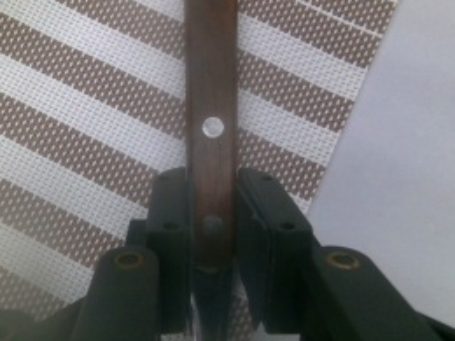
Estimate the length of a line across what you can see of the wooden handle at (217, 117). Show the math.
True size ≈ 1.1 cm
Edge pixels: (188, 117), (237, 117)
Apparent size = 237 − 188 = 49 px
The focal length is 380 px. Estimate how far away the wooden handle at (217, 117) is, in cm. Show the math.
Depth = focal length × true size ÷ apparent size = 380 × 1.1 ÷ 49 = 8.5 cm
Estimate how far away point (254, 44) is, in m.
0.117
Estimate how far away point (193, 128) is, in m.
0.088
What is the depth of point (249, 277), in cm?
8.0
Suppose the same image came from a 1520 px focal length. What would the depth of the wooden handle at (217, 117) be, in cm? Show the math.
Depth = focal length × true size ÷ apparent size = 1520 × 1.1 ÷ 49 = 34.1 cm
